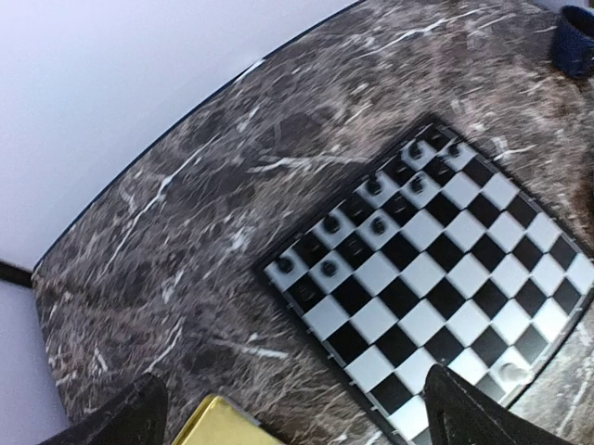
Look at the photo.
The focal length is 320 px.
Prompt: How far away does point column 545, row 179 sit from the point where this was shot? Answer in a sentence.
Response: From the lens, point column 545, row 179 is about 284 mm away.

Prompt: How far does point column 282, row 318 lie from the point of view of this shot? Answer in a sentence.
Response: Relative to the camera, point column 282, row 318 sits at a depth of 320 mm.

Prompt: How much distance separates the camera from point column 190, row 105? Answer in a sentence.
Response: The camera is separated from point column 190, row 105 by 498 mm.

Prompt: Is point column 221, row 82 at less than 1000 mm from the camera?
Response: Yes

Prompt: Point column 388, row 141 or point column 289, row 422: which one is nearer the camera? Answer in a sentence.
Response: Of point column 388, row 141 and point column 289, row 422, the lower depth value goes to point column 289, row 422.

